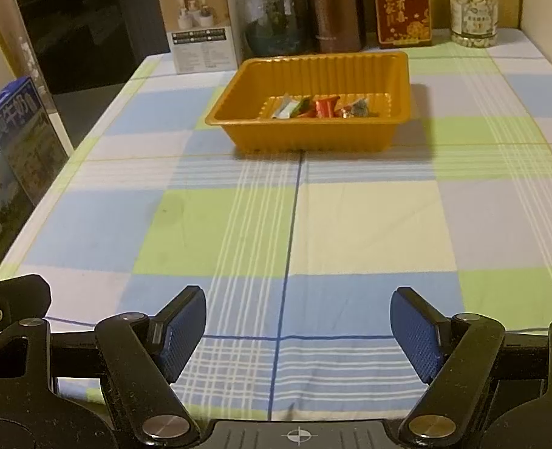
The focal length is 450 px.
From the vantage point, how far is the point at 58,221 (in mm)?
590

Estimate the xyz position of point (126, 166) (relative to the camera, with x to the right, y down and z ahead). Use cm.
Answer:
(-22.9, -8.5, 66.4)

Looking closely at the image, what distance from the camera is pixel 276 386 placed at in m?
0.38

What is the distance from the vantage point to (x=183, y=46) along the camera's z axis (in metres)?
0.83

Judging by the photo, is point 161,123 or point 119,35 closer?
point 161,123

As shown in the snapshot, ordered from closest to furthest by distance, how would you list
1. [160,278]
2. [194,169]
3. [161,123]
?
1. [160,278]
2. [194,169]
3. [161,123]

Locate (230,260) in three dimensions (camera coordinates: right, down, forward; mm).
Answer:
(-50, 40, 497)

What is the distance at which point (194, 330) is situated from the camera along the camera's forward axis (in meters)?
0.12

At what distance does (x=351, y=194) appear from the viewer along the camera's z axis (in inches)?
21.43

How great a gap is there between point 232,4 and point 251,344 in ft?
2.10

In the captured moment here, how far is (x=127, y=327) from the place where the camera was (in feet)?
0.30

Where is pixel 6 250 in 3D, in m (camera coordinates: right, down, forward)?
(-0.649, 0.073, 0.958)

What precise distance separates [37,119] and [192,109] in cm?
60.7

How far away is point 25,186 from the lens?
1.04 m

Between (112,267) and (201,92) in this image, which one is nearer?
(112,267)

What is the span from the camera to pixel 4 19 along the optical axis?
178.5 cm

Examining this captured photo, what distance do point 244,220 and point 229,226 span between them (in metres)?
0.02

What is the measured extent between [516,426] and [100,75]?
49.38 inches

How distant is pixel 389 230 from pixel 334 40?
0.49 meters

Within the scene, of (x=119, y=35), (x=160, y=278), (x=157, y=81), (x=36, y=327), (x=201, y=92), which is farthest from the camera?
(x=119, y=35)

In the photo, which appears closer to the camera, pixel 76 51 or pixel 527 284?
pixel 527 284

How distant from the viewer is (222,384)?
386 millimetres

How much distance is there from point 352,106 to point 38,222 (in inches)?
19.17
